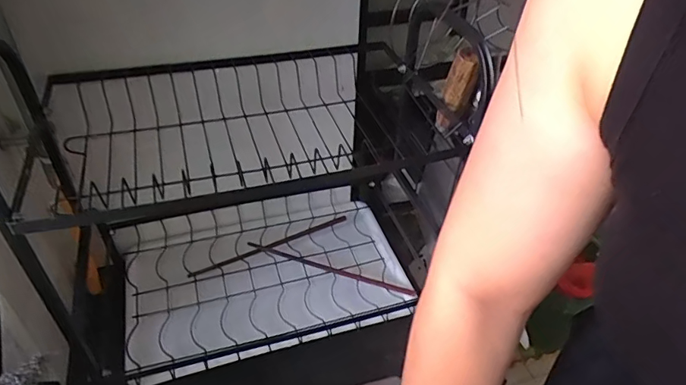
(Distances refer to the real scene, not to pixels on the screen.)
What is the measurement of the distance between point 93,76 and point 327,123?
0.934ft

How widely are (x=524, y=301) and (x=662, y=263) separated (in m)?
0.156

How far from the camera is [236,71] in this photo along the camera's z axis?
0.584m

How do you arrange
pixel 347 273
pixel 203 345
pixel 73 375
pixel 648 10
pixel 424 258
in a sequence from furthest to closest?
pixel 424 258, pixel 347 273, pixel 203 345, pixel 73 375, pixel 648 10

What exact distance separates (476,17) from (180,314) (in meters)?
0.575

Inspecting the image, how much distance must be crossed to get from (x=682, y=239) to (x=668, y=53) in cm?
8.4

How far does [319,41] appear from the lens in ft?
2.675

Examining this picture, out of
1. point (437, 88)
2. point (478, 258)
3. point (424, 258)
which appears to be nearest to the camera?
point (478, 258)

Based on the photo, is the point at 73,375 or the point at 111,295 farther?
the point at 111,295

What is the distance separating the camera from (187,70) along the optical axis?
56.1cm

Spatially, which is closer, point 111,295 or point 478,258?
point 478,258

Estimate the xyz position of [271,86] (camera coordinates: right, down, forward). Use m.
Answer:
(-0.092, -0.137, 0.622)

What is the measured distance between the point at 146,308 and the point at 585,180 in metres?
0.533

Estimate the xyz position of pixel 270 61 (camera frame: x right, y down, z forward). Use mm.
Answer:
(-89, -162, 596)

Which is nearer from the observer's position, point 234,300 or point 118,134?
point 118,134

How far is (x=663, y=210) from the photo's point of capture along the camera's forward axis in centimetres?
22.7

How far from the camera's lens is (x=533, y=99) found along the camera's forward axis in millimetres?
286

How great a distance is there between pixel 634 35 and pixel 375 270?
50.0 cm

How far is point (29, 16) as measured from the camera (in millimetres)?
606

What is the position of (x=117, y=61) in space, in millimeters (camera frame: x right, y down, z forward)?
(-369, -214, 791)

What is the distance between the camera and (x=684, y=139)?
0.672 feet

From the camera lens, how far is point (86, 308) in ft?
2.142

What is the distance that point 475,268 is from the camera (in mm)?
359
